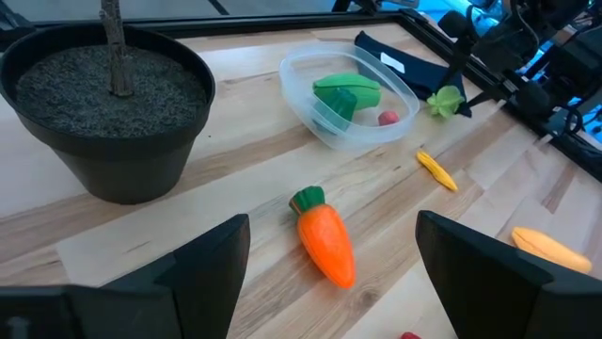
What is the depth gap between the gripper fingertips and the carrot at x=321, y=226, along the approach direction only? A rough figure will do. Use a full sentence.
=> Along the tool axis, the carrot at x=321, y=226 sits beyond the tool tip by 13 cm.
Figure out if the end effector must move up or down in its own image frame to point at the carrot at x=321, y=226. Use a full sentence.
=> In this camera frame, the fingers aim at the carrot at x=321, y=226 once they move down.
